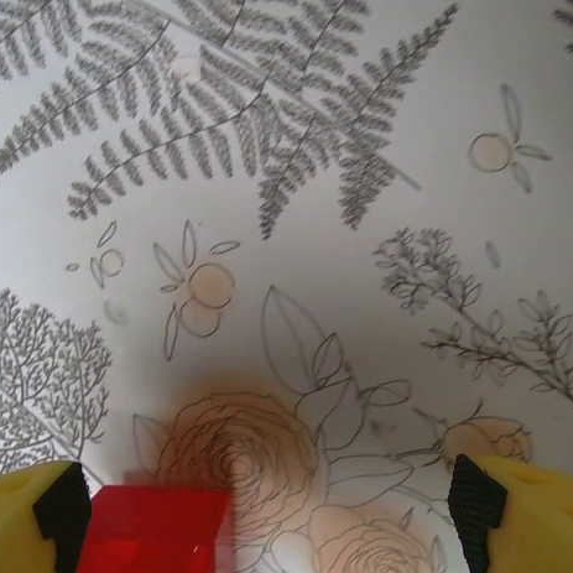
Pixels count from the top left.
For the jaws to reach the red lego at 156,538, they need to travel 2.3 centimetres to the left, 1.6 centimetres down and 0.1 centimetres back.
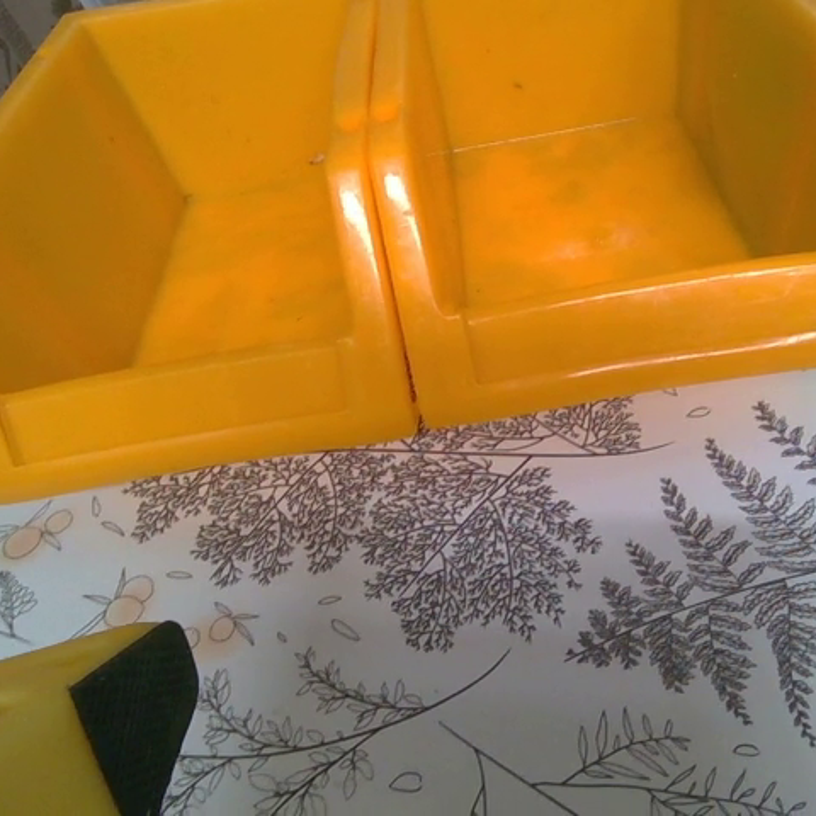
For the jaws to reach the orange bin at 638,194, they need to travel 5.1 centimetres to the right, 3.5 centimetres up and 19.6 centimetres forward.
